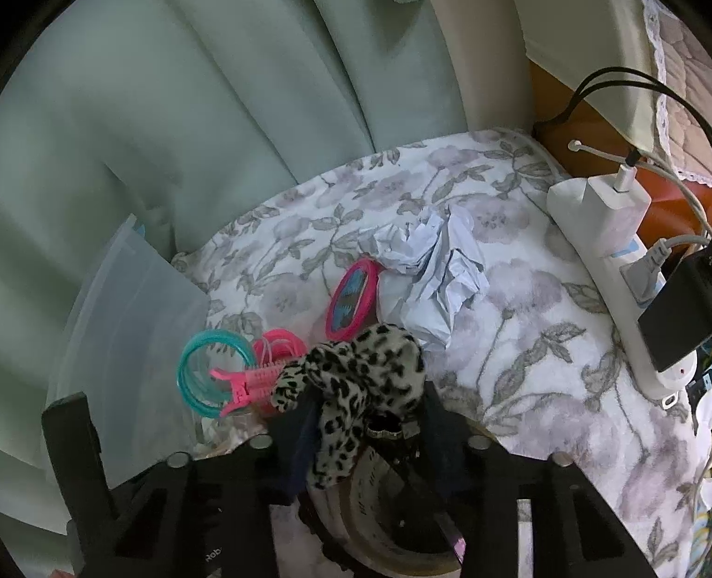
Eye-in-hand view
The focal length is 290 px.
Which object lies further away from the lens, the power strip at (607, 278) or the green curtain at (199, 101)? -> That's the green curtain.
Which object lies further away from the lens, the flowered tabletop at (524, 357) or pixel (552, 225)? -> That's pixel (552, 225).
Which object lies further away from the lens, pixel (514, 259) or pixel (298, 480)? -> That's pixel (514, 259).
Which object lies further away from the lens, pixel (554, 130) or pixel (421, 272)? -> That's pixel (554, 130).
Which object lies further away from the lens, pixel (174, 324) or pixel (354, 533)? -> That's pixel (174, 324).
